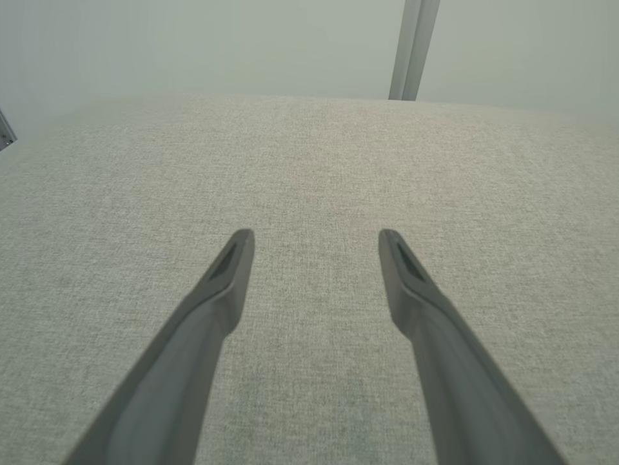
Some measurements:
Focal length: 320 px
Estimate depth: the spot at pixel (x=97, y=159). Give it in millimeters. 280
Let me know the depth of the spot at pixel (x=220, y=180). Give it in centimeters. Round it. 25
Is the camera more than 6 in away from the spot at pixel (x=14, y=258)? yes
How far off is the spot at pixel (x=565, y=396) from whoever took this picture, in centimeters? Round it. 15
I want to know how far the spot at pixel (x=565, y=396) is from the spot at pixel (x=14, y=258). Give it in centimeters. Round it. 33
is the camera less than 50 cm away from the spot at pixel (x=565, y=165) yes
